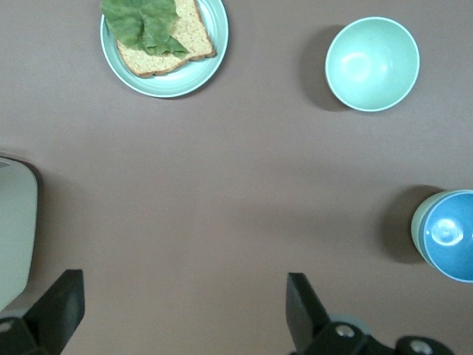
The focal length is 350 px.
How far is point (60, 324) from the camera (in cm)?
12.7
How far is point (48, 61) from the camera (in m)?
0.569
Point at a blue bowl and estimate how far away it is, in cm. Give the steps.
Location: (460, 236)
Opposite edges: (449, 191), (449, 278)
Span in pixels = 278 - 191 = 87 px
Actual span ≈ 13.0 cm
Depth = focal length * actual span / span in pixels = 350 * 13.0 / 87 = 52.3 cm
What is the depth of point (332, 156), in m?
0.569
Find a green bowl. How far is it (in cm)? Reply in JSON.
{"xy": [415, 230], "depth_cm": 53.8}
